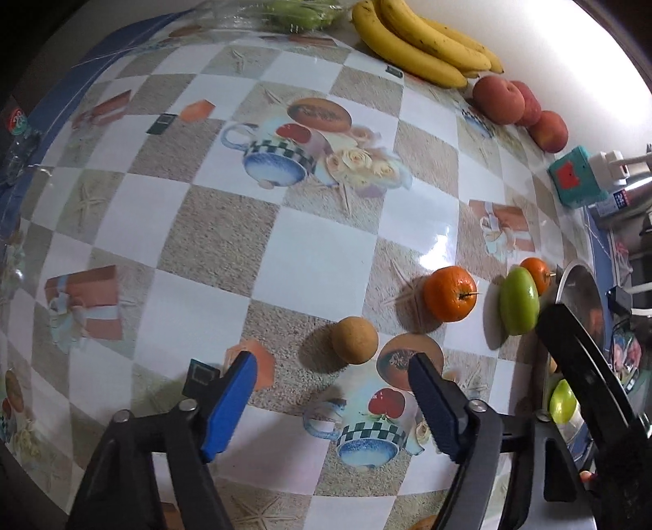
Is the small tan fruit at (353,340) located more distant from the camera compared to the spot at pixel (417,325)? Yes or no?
no

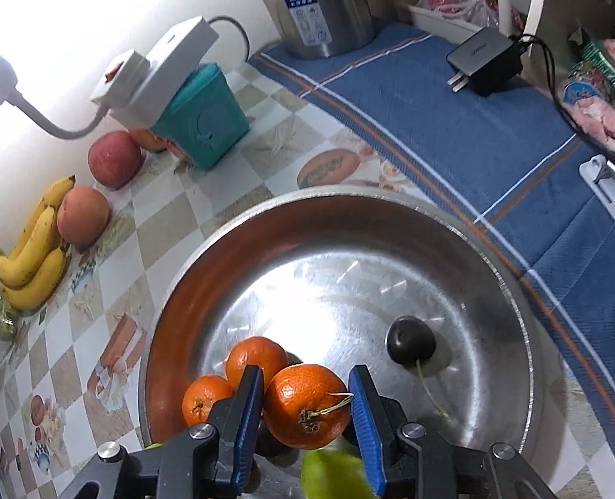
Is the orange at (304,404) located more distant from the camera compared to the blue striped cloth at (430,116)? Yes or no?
no

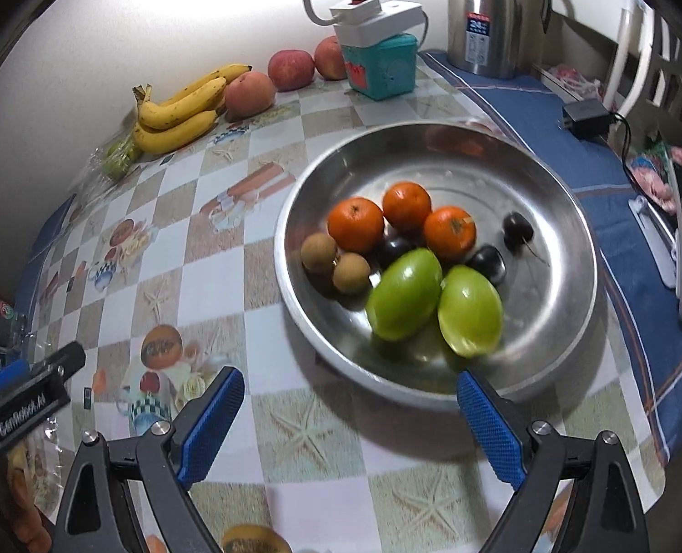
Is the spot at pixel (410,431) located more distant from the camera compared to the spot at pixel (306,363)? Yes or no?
no

